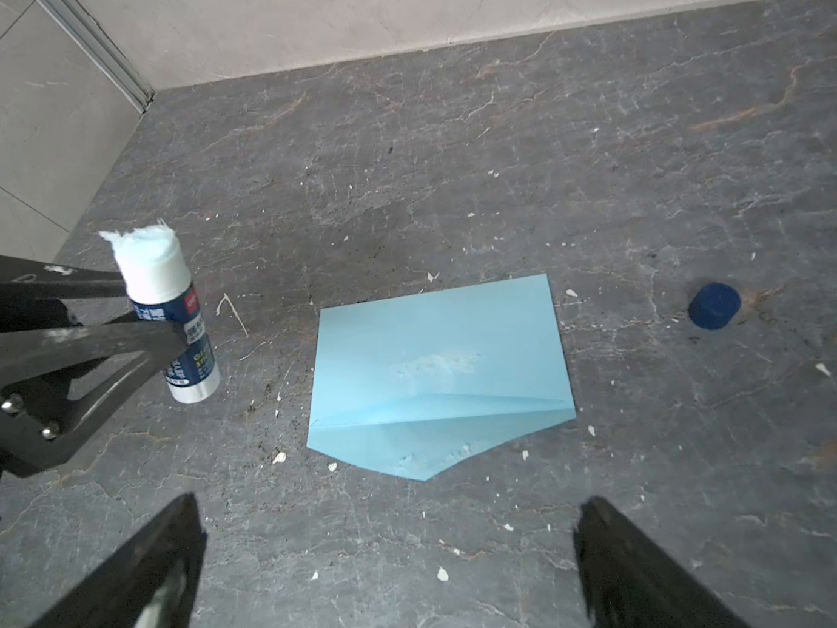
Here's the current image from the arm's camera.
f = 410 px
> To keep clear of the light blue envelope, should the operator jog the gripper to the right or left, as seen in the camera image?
Left.
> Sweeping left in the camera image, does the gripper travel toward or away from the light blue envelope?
Away from.
